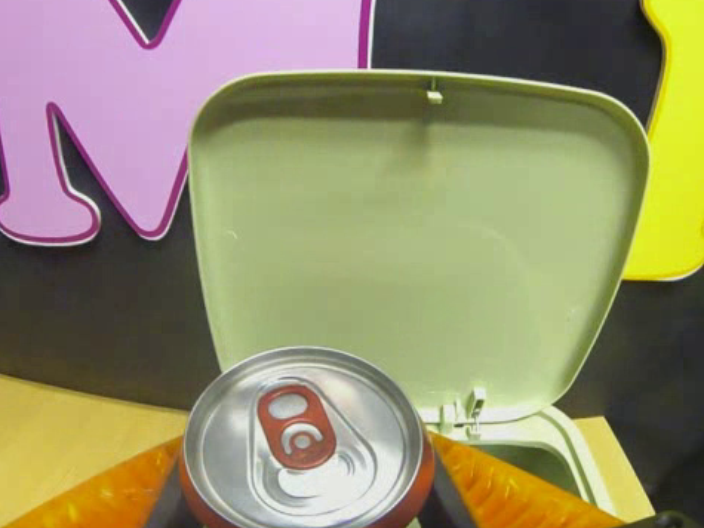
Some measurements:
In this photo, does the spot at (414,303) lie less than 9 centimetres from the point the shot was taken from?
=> No.
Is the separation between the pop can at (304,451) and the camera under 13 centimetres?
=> Yes.
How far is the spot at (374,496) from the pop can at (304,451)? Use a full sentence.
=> Taking depth into account, the spot at (374,496) and the pop can at (304,451) are 1.9 centimetres apart.
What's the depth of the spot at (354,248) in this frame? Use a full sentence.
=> The spot at (354,248) sits 20.3 centimetres from the camera.
